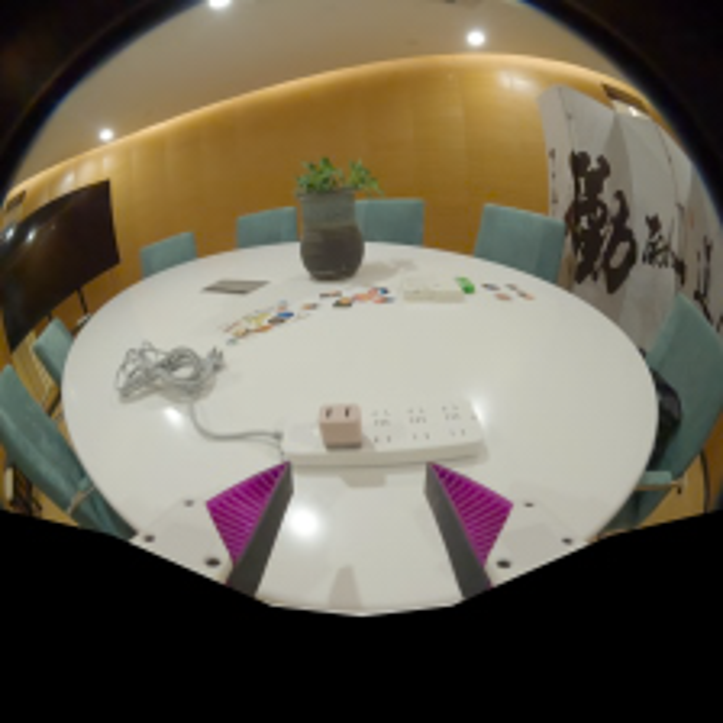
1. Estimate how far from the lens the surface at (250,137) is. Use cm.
Around 218.9 cm.
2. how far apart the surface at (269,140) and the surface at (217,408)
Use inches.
Around 127.4 in.
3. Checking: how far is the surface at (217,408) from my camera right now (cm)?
Around 39.0 cm.
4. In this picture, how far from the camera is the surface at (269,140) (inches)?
Around 89.3 in.
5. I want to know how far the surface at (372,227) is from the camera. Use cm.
Around 164.3 cm.
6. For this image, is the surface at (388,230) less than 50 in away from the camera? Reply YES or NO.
NO.
